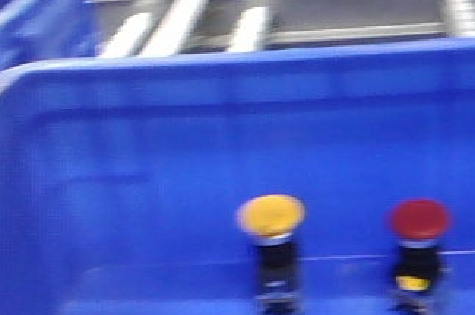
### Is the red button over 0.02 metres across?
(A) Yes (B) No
A

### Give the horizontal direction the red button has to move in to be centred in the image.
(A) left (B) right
A

